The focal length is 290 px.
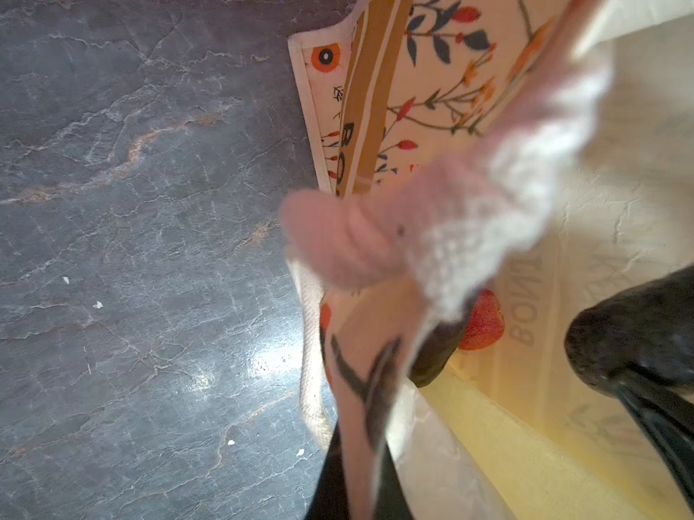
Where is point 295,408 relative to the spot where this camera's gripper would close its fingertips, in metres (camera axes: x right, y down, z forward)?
(-0.060, 0.105, 0.237)

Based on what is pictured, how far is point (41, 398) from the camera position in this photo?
0.866ft

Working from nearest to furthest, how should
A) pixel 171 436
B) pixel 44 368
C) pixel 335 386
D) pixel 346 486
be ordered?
pixel 346 486
pixel 335 386
pixel 44 368
pixel 171 436

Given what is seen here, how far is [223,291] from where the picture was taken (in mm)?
286

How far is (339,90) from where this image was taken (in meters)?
0.27

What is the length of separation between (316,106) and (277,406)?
292mm

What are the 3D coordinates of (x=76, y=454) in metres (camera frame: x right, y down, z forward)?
(-0.250, 0.169, 0.280)

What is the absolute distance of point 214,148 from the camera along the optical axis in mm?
259

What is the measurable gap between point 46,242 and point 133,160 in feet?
0.30

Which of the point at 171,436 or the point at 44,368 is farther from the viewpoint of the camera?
the point at 171,436

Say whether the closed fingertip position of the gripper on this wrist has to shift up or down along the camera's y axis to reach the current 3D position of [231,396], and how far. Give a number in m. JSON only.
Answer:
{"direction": "down", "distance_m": 0.082}

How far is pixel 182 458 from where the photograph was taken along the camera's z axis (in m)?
0.31

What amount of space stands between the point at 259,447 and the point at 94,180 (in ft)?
0.95

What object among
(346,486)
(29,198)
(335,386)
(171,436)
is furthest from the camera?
(171,436)

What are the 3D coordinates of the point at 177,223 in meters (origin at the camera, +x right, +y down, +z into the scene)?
(-0.149, -0.030, 0.264)

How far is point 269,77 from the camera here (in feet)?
0.85

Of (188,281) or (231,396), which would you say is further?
(231,396)

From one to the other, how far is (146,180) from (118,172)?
2.0 centimetres

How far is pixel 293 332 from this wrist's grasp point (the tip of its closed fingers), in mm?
227

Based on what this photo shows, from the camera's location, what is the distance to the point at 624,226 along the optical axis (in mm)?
203

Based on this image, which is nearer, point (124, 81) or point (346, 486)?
point (346, 486)

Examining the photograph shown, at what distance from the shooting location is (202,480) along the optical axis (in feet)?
1.05

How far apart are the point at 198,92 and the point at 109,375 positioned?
249mm

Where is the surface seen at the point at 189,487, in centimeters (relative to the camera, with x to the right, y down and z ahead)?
(-16.6, 22.6, 31.6)

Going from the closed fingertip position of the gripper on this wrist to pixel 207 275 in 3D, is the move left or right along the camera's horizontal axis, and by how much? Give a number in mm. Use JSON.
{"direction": "left", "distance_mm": 133}

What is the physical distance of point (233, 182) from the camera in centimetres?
26.9

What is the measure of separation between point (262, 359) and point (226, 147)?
196mm
